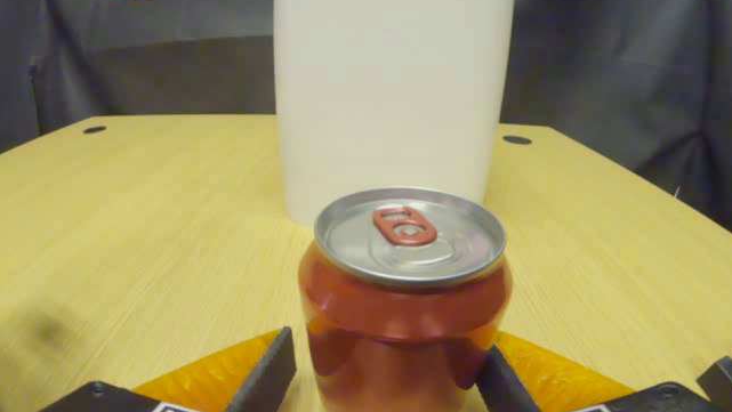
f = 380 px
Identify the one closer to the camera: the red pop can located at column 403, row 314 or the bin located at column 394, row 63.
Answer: the red pop can
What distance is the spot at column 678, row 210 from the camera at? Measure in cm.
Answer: approx. 32.6 centimeters
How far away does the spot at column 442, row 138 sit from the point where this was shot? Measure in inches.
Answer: approx. 11.1 inches
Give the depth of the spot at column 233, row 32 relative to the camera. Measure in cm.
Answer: approx. 66.2 centimeters
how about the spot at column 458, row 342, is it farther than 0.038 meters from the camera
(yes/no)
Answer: yes
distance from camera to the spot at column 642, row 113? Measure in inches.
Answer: approx. 24.8 inches
